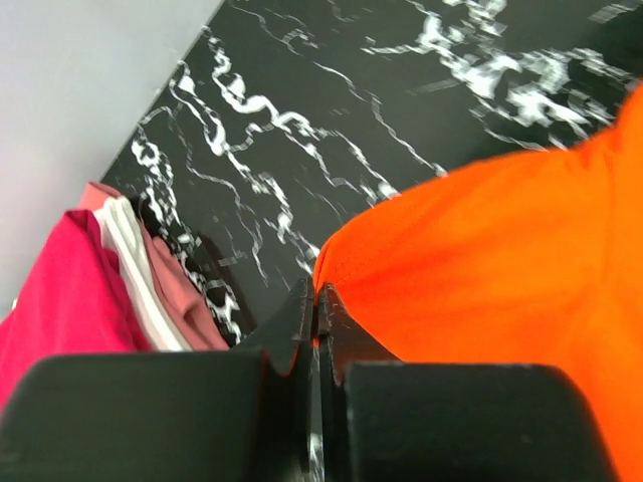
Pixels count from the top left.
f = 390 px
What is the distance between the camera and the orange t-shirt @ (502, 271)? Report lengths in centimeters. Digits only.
21.3
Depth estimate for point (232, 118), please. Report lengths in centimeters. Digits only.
32.9
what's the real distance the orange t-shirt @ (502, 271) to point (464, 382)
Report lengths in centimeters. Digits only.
19.8
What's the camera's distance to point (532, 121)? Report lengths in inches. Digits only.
8.8
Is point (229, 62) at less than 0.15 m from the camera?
No
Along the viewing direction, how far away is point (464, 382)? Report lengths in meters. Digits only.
0.034
